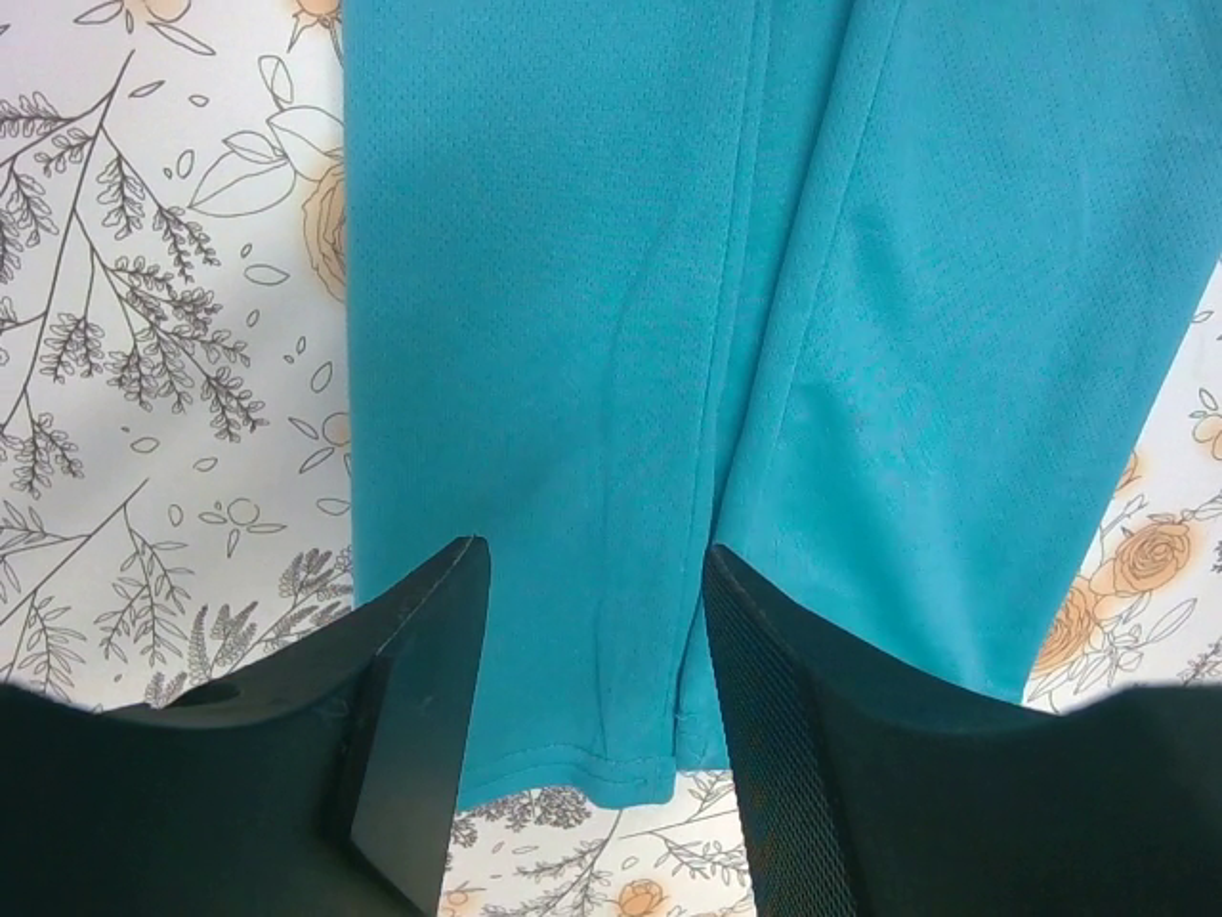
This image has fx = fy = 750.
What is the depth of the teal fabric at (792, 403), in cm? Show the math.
Actual size: about 21.9 cm
Edges: (352, 403), (1150, 403)
Size in the image = 1150 - 352 = 798 px
Depth = focal length * actual size / size in the image = 750 * 21.9 / 798 = 20.6 cm
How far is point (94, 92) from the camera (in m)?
0.161
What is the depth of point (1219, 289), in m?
0.207
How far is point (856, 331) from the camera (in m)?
0.196
